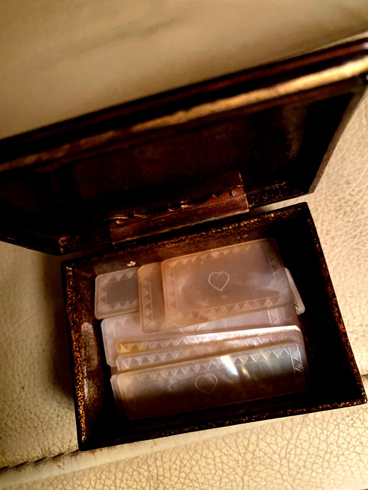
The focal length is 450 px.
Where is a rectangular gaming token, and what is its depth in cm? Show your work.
Position in the image: (212, 381)
Edges: (115, 395), (306, 364)
Size in pixels = √((306 − 115)² + (395 − 364)²) = 193 px
Physical size ≈ 5.6 cm
Distance = focal length × physical size ÷ size in pixels = 450 × 5.6 ÷ 193 = 13.1 cm
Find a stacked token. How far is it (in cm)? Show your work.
Position in the image: (202, 329)
Edges: (104, 346), (301, 311)
Size in pixels = √((301 − 104)² + (346 − 311)²) = 200 px
Physical size ≈ 5.9 cm
Distance = focal length × physical size ÷ size in pixels = 450 × 5.9 ÷ 200 = 13.3 cm
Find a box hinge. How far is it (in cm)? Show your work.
Position in the image: (178, 216)
Edges: (110, 232), (247, 200)
Size in pixels = √((247 − 110)² + (232 − 200)²) = 141 px
Physical size ≈ 3.9 cm
Distance = focal length × physical size ÷ size in pixels = 450 × 3.9 ÷ 141 = 12.4 cm
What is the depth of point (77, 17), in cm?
9.8
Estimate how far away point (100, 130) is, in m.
0.09
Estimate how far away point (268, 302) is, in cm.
13.0
